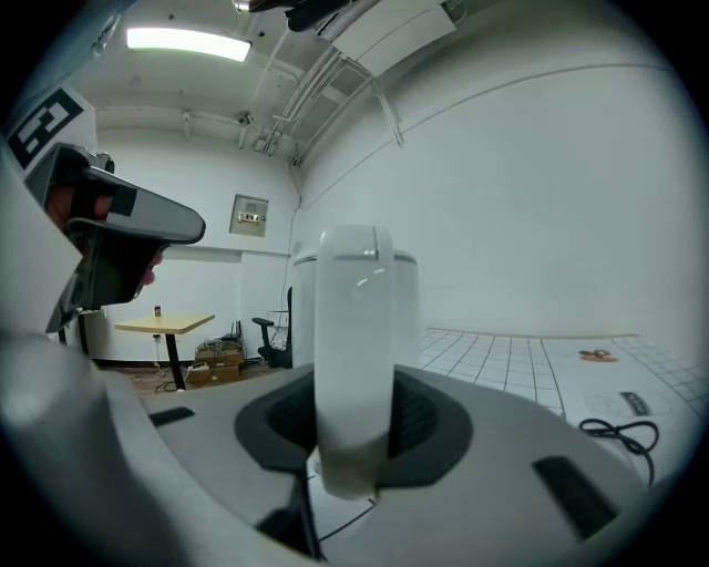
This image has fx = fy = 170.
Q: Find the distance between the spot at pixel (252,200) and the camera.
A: ~6.1 feet.
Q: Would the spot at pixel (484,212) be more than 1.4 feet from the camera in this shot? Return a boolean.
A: True
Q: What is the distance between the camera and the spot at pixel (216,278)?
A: ~5.3 feet.
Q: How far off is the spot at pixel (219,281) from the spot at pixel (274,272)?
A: ~2.2 feet.
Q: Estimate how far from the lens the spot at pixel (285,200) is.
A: ~7.0 feet.
